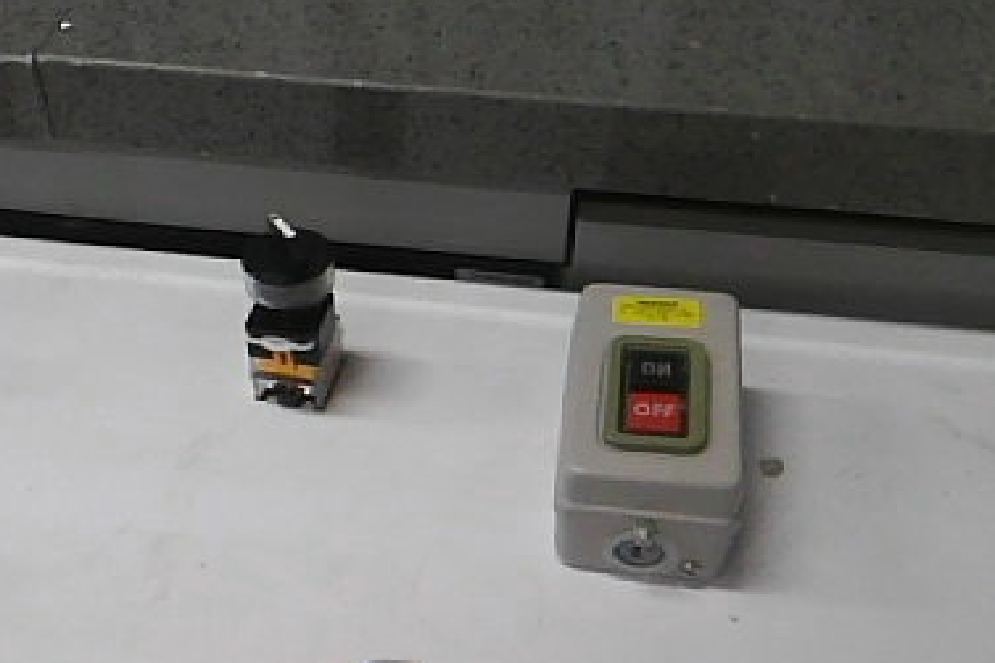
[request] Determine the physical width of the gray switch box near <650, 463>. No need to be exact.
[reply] Around 6 centimetres.
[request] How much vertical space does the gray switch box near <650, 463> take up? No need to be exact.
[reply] Around 5 centimetres.
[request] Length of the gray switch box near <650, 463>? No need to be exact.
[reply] Around 10 centimetres.
